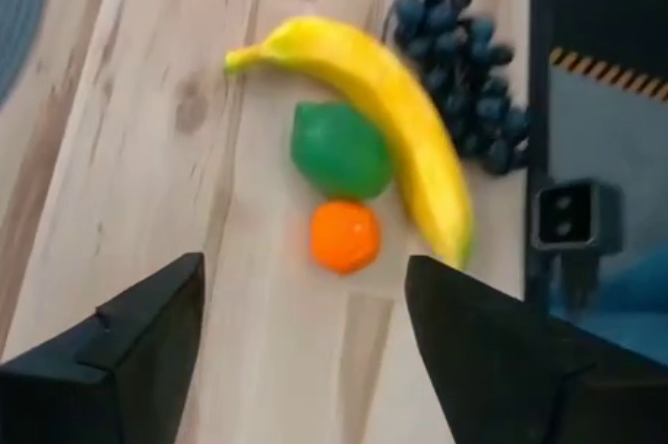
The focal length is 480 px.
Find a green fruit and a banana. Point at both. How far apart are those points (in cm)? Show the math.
Green fruit: at (342, 161), depth ≈ 26.8 cm
Banana: at (316, 46), depth ≈ 28.6 cm
Offset across the image ≈ 7.2 cm
Depth offset = 28.6 - 26.8 = 1.8 cm
Distance = √(offset across the image² + depth offset²) = √(7.2² + 1.8²) = 7.4 cm
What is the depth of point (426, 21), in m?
0.311
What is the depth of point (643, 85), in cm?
141.2
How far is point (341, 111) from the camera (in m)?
0.273
